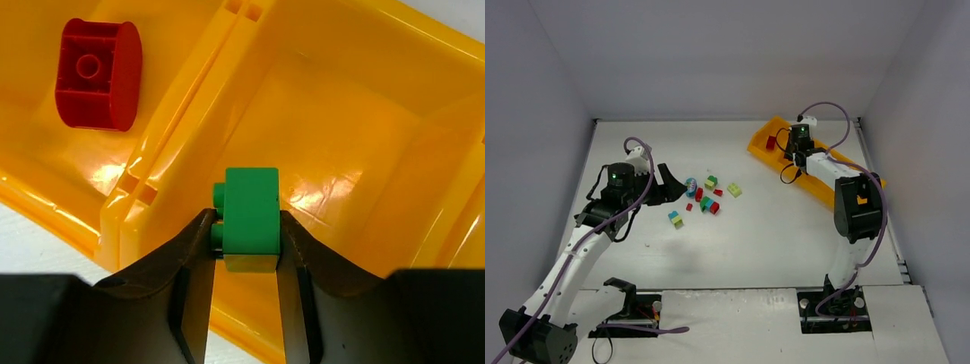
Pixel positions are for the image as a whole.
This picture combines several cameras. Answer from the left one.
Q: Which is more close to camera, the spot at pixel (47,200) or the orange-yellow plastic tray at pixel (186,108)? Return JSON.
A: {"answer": "orange-yellow plastic tray at pixel (186,108)"}
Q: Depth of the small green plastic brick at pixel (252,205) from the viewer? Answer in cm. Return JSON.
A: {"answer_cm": 12.2}
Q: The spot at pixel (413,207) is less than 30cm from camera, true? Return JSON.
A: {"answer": true}
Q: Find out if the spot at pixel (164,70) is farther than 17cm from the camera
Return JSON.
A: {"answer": true}
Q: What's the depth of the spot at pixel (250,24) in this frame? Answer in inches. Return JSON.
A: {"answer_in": 5.7}
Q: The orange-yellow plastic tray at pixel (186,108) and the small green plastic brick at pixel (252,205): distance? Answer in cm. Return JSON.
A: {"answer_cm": 5.4}
